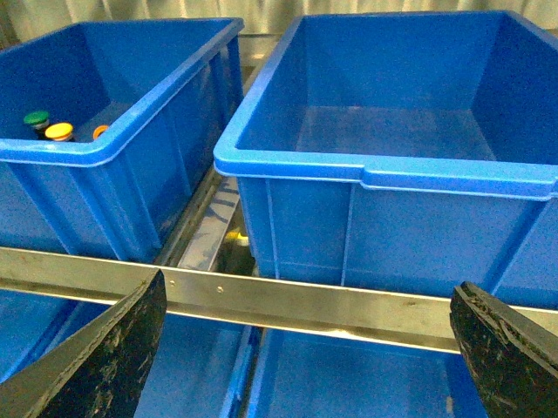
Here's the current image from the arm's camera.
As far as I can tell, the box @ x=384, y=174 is 24 cm from the camera.
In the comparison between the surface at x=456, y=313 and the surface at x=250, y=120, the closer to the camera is the surface at x=456, y=313.
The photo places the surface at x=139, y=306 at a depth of 8 cm.
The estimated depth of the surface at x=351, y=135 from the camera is 64 cm.
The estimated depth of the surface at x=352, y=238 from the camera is 31 cm.
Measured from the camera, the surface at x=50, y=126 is 65 cm away.
